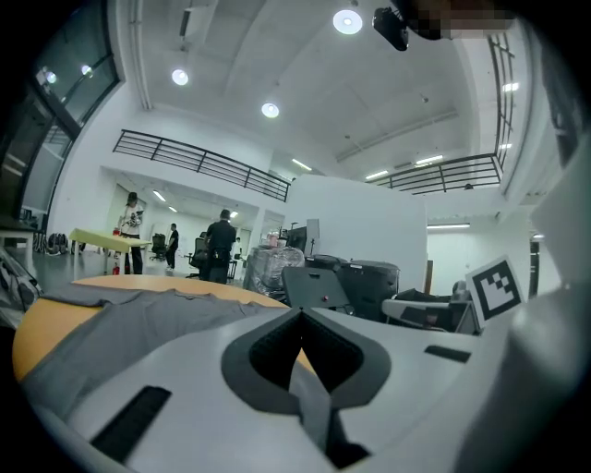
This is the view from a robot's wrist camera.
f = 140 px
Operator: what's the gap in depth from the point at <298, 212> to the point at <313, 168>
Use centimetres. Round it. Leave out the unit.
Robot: 183
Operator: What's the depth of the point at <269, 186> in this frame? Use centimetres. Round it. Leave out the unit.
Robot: 461
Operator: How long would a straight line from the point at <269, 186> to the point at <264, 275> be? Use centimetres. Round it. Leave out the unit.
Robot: 399
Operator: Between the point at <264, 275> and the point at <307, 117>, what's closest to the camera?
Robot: point at <264, 275>
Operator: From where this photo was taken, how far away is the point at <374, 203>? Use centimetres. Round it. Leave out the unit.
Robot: 217
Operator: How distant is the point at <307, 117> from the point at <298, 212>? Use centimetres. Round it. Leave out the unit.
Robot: 380
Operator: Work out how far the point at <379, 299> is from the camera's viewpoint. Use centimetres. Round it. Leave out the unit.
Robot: 111
